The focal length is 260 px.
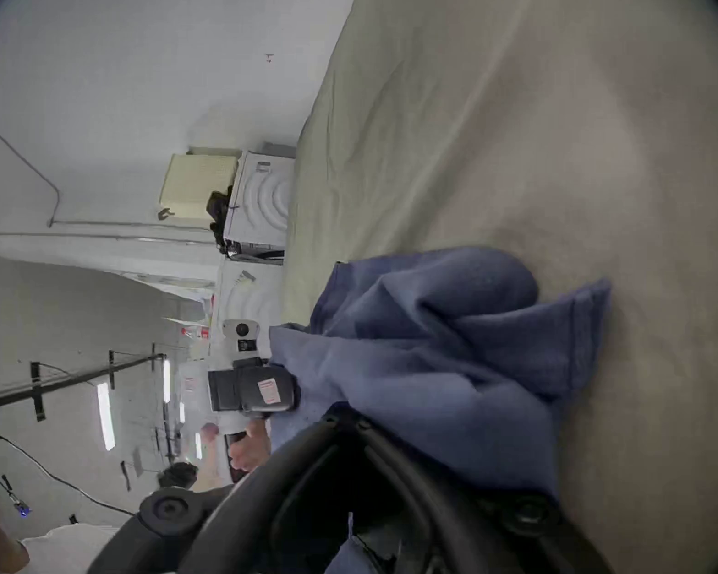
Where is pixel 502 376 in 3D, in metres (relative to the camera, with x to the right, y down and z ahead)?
(0.045, 0.027, 0.070)

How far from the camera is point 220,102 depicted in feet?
3.283

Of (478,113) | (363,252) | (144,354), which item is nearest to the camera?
(478,113)

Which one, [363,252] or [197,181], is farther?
[197,181]

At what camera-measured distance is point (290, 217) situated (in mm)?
1108

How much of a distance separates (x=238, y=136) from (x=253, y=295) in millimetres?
983

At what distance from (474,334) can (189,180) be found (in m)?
1.726

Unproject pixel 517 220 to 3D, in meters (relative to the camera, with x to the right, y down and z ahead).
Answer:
(0.047, -0.020, 0.067)

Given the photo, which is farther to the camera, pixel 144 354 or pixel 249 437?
pixel 144 354

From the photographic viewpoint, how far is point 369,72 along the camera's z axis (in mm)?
213

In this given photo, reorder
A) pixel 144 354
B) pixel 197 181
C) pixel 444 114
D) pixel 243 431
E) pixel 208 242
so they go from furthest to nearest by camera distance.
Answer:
pixel 144 354 > pixel 208 242 > pixel 197 181 > pixel 243 431 > pixel 444 114

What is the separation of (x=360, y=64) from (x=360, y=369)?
34.6 centimetres

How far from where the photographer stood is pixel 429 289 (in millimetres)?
90

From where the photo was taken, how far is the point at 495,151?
0.074 m

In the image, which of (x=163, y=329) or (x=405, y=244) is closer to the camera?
(x=405, y=244)

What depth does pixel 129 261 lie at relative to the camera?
68.23 inches

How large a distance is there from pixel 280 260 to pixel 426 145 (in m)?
1.284

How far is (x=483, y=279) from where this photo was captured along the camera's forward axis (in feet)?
0.249

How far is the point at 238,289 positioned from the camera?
1171 mm

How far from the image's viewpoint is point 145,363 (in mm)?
3862

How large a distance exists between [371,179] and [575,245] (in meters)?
0.158

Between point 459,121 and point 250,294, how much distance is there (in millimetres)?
1239

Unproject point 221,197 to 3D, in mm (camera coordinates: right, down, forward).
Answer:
(-752, -493, 1254)
